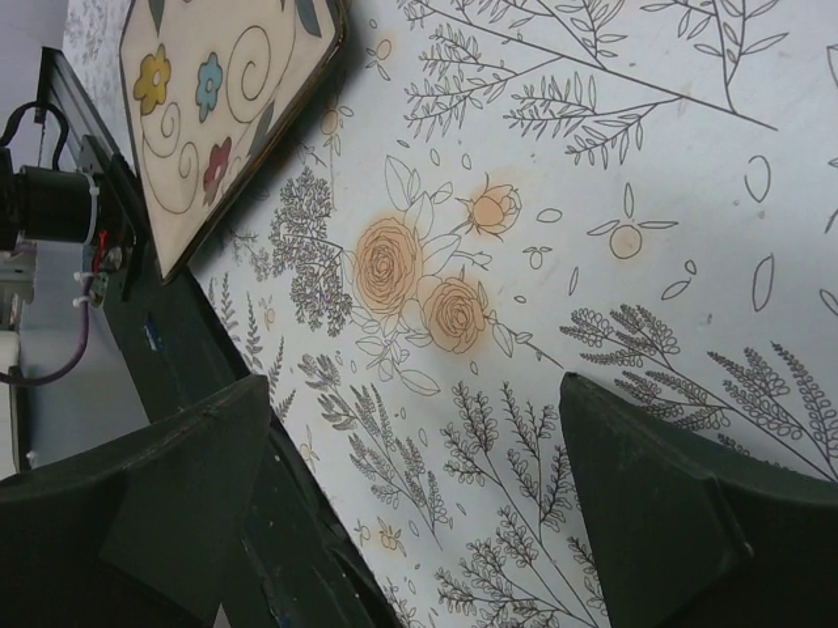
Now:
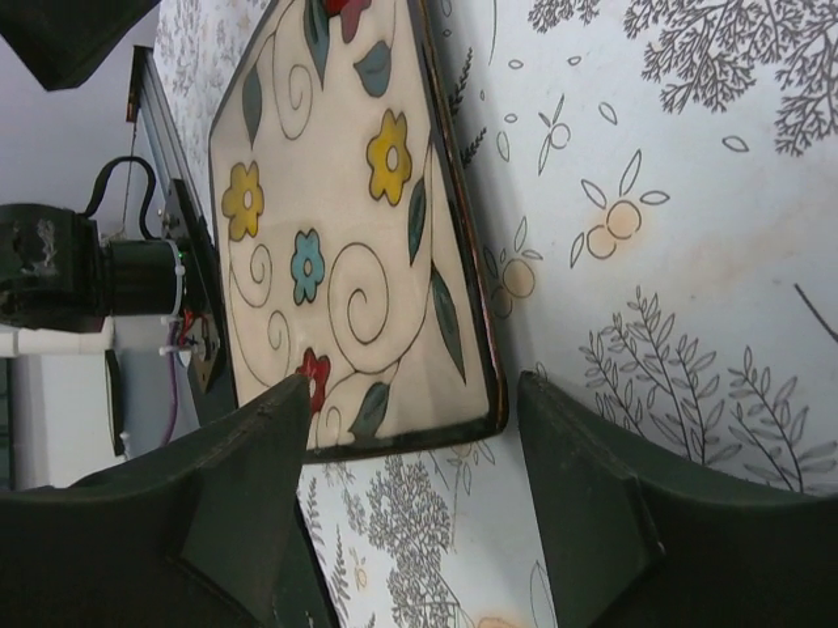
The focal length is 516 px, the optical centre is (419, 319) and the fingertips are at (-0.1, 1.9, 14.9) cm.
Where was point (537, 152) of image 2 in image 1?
out of view
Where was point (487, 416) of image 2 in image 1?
[334, 38]
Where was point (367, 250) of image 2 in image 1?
[252, 29]
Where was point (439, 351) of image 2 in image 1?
[304, 42]
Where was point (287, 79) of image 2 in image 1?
out of view
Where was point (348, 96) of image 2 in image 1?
out of view
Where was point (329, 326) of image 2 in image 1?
[228, 112]
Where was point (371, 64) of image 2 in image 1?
out of view
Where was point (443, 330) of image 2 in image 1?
[306, 24]
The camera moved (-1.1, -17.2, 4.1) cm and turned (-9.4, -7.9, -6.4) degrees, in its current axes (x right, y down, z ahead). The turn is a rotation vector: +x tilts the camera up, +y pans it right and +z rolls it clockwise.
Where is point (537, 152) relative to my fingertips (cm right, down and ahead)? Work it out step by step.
Same point in image 1: out of view, so can't triangulate
Depth ~ 14.7 cm
Right of the camera = (x - centre x) * depth / focal length = (537 - 419) * 14.7 / 516 = 3.4 cm
Down from the camera = (y - centre y) * depth / focal length = (152 - 319) * 14.7 / 516 = -4.8 cm
From the fingertips = (right, down, depth) - fingertips = (3.4, -4.8, 14.7) - (-0.1, 1.9, 14.9) = (3.5, -6.7, -0.2) cm
Between the fingers? no
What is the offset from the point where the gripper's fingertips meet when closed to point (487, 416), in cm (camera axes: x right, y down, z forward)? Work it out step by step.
Same point in image 1: (334, 38)
Lens distortion: small
With the camera's turn undone = (334, 38) rotated by (9.4, 7.9, 6.4) degrees = (440, -85)
Parallax in y = -85 - 416 = -501 px
Pixels from centre = -85 - 319 = -404 px
Depth = (focal length * move down - pixels from centre * move ahead) / parallax = (516 * (-17.2) - (-404) * 4.1) / (-501) = (-8875.2 - (-1656.4)) / (-501) = -7218.8 / (-501) = 14.4 cm
Right of the camera = (x - centre x) * depth / focal length = (487 - 419) * 14.4 / 516 = 1.9 cm
Down from the camera = (y - centre y) * depth / focal length = (416 - 319) * 14.4 / 516 = 2.7 cm
From the fingertips = (right, down, depth) - fingertips = (1.9, 2.7, 14.4) - (-0.1, 1.9, 14.9) = (2.0, 0.8, -0.5) cm
Between the fingers? maybe
